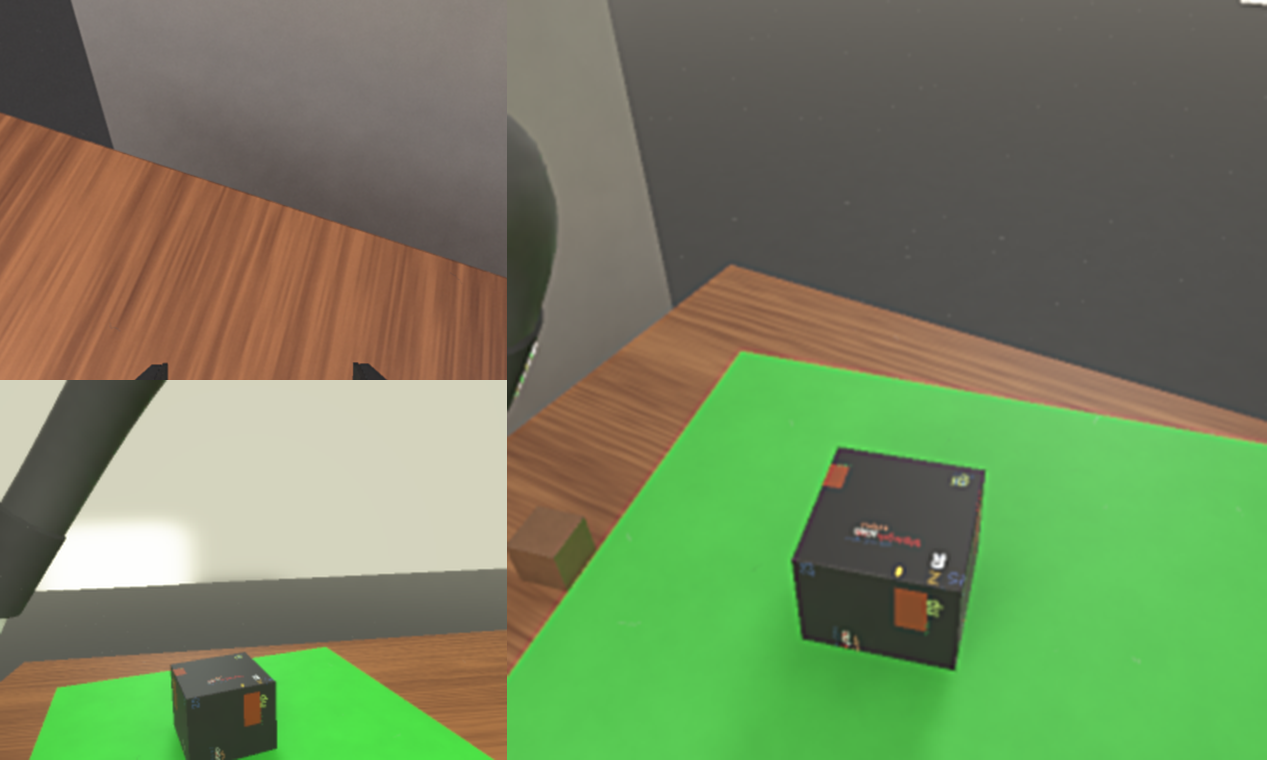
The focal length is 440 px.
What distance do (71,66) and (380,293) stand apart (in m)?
1.082

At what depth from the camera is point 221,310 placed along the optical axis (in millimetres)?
240

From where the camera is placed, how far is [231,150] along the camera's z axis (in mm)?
463

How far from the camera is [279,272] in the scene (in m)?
0.255

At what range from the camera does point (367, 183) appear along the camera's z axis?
440mm

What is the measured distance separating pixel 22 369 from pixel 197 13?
0.831 ft

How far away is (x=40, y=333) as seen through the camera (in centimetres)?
22.5

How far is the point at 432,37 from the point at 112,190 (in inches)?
8.81

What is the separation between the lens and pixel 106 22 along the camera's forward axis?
36.3 cm

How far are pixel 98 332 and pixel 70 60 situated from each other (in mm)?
1058

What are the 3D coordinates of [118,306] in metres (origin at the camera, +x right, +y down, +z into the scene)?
(-0.072, 0.062, 0.235)

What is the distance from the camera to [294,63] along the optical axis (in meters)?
0.338

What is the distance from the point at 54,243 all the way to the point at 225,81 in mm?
199

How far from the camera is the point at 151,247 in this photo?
0.831ft

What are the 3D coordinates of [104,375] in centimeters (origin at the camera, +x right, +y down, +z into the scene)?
(-7.3, 9.2, 21.9)

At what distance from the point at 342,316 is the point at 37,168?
0.657ft

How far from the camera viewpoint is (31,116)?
1.040 meters

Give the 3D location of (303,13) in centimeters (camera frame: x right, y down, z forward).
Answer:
(3.4, -11.9, 30.0)
